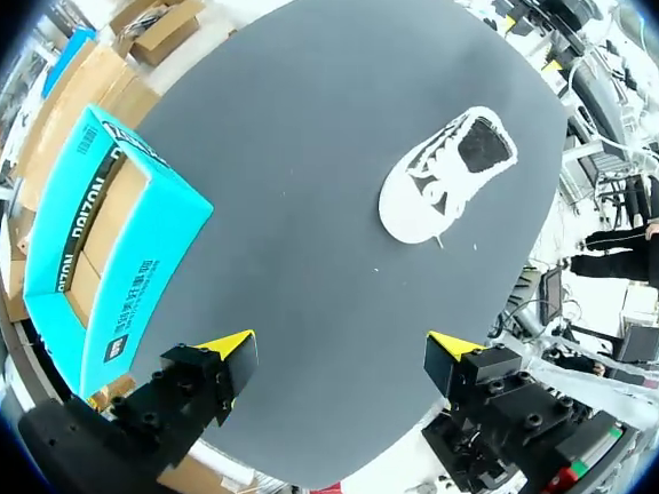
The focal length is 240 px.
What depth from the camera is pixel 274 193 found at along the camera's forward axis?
11.93 inches

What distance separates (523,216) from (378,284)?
0.983 feet

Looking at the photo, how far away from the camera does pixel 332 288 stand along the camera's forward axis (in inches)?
12.02

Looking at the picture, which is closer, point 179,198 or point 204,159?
point 179,198

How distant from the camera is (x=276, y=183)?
303mm

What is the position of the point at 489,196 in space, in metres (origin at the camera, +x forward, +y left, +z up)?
(0.321, -0.255, 0.083)

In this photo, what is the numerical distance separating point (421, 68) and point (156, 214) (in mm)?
453

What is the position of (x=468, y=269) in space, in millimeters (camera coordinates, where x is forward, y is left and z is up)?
(317, -206, -33)

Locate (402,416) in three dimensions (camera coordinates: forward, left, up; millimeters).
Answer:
(308, -114, -276)

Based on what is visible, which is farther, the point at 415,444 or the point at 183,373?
the point at 415,444

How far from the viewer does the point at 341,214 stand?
30.7cm

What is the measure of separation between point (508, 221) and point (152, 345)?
0.621 m

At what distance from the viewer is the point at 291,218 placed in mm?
304

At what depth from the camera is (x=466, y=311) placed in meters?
0.316

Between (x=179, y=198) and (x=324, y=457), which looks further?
(x=324, y=457)

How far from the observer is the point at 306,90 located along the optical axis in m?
0.308

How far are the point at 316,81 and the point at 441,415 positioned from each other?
1.570 m

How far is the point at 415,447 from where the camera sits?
1107 mm

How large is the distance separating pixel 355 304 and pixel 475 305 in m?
0.192

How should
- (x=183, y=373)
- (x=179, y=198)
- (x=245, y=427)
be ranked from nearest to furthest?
(x=183, y=373), (x=179, y=198), (x=245, y=427)

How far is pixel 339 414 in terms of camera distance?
0.993 feet

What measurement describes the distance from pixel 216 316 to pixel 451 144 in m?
0.365

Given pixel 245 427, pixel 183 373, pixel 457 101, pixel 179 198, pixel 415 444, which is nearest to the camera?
pixel 183 373
